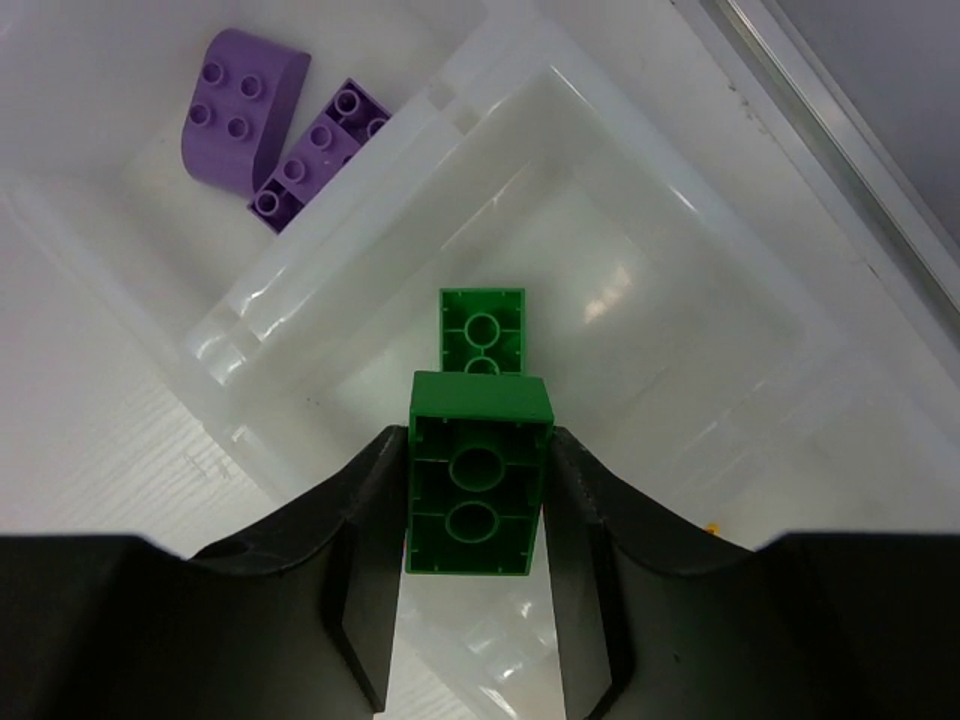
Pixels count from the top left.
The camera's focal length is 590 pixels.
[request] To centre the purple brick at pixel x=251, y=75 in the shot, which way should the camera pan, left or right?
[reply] left
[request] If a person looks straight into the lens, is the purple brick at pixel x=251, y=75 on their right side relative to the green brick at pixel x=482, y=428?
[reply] yes
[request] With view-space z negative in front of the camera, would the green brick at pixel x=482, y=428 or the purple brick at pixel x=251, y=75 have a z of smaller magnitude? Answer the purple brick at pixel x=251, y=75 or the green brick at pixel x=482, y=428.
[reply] the green brick
